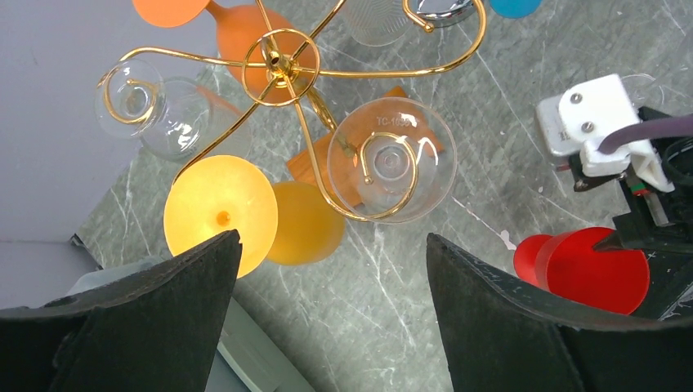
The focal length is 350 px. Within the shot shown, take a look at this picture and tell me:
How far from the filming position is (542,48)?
0.502 metres

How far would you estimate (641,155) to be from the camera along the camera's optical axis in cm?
20.5

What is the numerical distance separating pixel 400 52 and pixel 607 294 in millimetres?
423

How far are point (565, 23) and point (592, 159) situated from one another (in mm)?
421

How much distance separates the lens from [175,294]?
9.3 cm

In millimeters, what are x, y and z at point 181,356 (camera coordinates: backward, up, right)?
(-97, -44, -45)

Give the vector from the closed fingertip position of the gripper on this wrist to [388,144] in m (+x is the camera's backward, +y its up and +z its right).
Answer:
(-0.047, 0.048, 0.030)

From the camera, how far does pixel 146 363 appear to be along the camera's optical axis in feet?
0.263

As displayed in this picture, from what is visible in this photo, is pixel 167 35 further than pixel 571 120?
Yes

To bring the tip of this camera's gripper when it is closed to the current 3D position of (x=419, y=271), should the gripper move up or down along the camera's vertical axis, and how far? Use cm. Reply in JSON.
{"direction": "down", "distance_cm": 8.9}

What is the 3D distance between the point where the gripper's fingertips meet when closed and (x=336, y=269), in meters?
0.404

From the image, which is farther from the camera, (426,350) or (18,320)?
(426,350)

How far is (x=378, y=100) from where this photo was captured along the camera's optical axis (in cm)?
19.6

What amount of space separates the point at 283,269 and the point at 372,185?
40.0 cm

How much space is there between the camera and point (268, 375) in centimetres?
44.3

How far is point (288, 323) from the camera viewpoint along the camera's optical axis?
55.2cm

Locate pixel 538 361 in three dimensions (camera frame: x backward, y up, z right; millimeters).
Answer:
(-62, -29, 35)

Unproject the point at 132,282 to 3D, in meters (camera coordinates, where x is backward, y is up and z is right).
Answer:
(-0.089, -0.022, -0.054)

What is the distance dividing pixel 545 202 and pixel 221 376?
471 millimetres

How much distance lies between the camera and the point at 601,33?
486 mm

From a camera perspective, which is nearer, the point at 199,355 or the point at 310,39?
the point at 199,355

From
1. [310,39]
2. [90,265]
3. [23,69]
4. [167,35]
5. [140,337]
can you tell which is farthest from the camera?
[90,265]

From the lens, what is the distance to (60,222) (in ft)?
2.126

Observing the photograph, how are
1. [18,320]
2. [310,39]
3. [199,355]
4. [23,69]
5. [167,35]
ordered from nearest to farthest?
[18,320]
[199,355]
[310,39]
[23,69]
[167,35]

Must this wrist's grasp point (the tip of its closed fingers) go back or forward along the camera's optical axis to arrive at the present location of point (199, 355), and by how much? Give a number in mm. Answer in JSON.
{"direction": "back", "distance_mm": 40}

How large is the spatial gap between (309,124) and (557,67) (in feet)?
1.231

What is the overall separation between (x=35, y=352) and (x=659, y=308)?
1.940 feet
